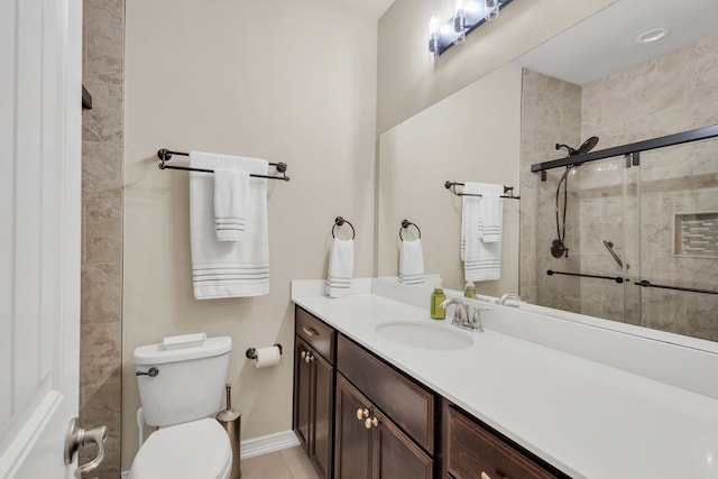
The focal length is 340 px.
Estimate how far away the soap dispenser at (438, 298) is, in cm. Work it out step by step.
Endpoints: (439, 281), (439, 320)
Actual span ~ 17.4 cm
Apparent span = 320 - 281 = 39 px
Distance from the camera = focal length * actual span / apparent span = 340 * 17.4 / 39 = 151.7 cm
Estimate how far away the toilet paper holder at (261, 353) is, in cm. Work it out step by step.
Endpoints: (245, 356), (282, 351)
Actual span ~ 20.6 cm
Apparent span = sqrt((282 - 245)**2 + (356 - 351)**2) = 37 px
Distance from the camera = focal length * actual span / apparent span = 340 * 20.6 / 37 = 189.3 cm
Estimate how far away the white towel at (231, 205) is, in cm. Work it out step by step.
Endpoints: (230, 169), (230, 241)
Actual span ~ 36.0 cm
Apparent span = 241 - 169 = 72 px
Distance from the camera = focal length * actual span / apparent span = 340 * 36.0 / 72 = 170.0 cm
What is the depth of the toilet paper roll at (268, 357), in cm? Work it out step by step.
Endpoints: (256, 356), (281, 356)
Actual span ~ 13.7 cm
Apparent span = 281 - 256 = 25 px
Distance from the camera = focal length * actual span / apparent span = 340 * 13.7 / 25 = 186.3 cm
